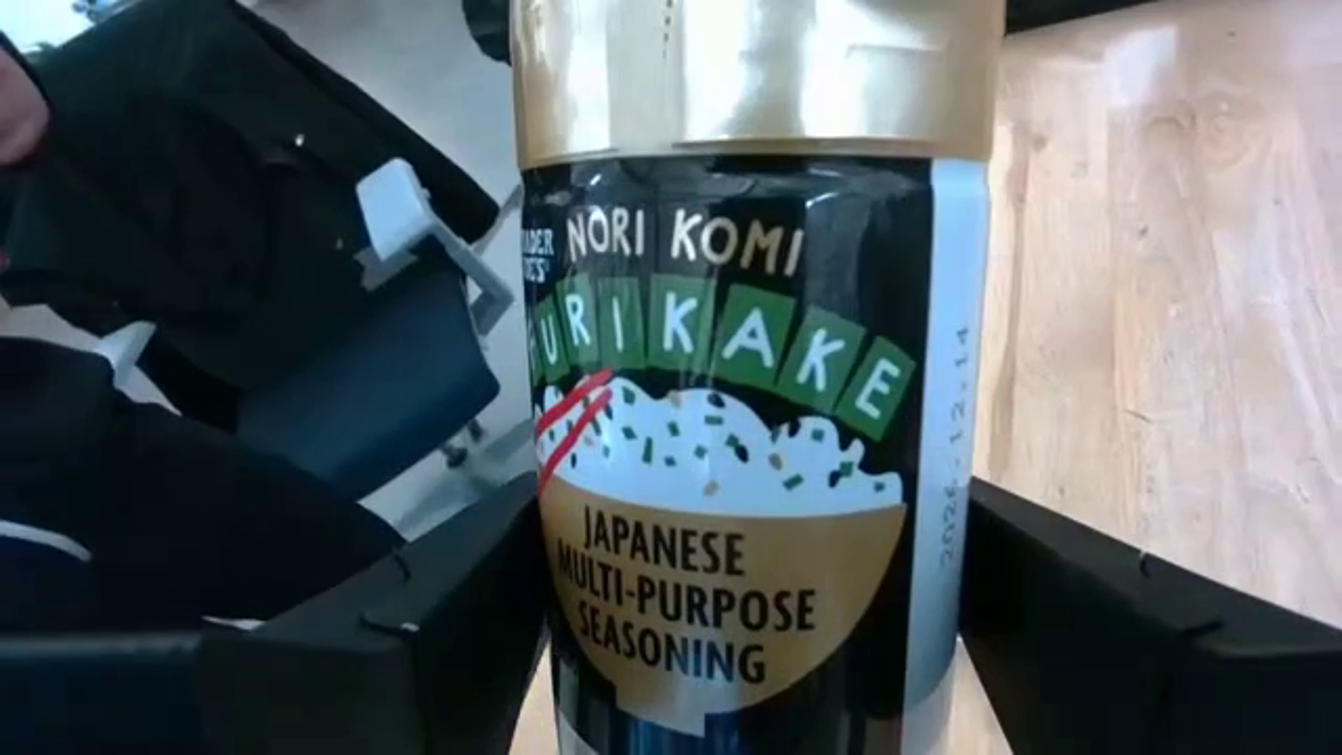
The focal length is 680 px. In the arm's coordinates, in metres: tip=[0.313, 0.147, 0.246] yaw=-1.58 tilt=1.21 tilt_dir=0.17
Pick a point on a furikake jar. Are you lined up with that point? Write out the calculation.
Furikake jar: pixel (745, 399)
Spot straight below the gripper: (738, 497)
Error right in the image ~ 0.014 m
Error up in the image ~ -0.019 m (as if seen from straight overhead; perspective puts the point's pixel above the landing spot)
Image right, in the arm's axes = (cos(yaw), sin(yaw)) = (cos(-1.58), sin(-1.58)) = (-0.009, -1.000)
Image up, in the arm's axes = (-sin(yaw), cos(yaw)) = (1.000, -0.009)
Move = error right * image right + error up * image up = 0.014 * (-0.009, -1.000) + (-0.019) * (1.000, -0.009) = (-0.019, -0.014) m
New position = tip + move = (0.313, 0.147) + (-0.019, -0.014) = (0.294, 0.133) m
Distance to move = sqrt((-0.019)**2 + (-0.014)**2) = 0.024 m
Lined up (within 0.02 m)? 0.024 >= 0.02, so no
